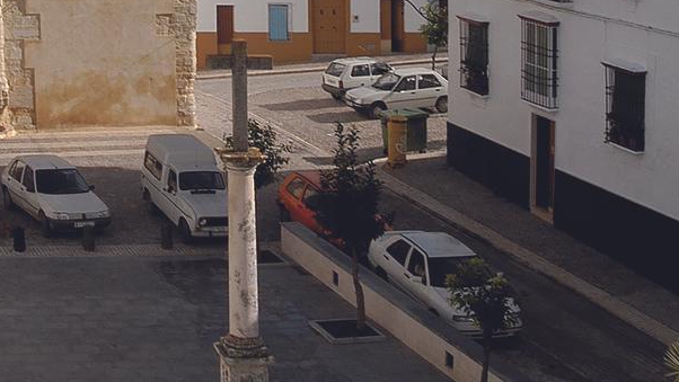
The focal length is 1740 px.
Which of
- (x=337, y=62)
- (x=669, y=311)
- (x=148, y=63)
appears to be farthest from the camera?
(x=337, y=62)

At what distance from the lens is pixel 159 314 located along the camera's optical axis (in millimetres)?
27636

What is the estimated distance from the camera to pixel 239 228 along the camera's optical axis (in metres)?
19.1

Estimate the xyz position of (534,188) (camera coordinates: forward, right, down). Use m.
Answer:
(35.02, 3.89, -0.05)

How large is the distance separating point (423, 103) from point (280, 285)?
15.5m

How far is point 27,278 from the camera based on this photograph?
95.6 ft

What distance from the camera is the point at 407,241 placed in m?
28.6

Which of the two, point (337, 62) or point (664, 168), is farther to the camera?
point (337, 62)

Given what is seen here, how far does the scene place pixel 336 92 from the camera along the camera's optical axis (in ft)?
152

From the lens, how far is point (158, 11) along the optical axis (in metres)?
38.6

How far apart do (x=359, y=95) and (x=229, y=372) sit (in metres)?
26.1

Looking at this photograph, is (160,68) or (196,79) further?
(196,79)

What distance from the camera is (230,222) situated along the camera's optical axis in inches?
757

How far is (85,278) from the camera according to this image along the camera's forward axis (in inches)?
1157

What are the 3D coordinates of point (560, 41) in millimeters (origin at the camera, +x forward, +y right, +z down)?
(33565, 4240, -2890)

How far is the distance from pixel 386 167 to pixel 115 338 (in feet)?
43.9

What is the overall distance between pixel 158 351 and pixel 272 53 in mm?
29609

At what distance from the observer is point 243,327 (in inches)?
748

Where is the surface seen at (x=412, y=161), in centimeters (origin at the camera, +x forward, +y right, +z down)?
(3912, 163, -66)

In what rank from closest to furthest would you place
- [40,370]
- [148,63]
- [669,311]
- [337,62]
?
[40,370] → [669,311] → [148,63] → [337,62]

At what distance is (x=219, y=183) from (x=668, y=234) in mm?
8232

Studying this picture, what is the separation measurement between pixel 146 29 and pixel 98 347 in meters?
14.2
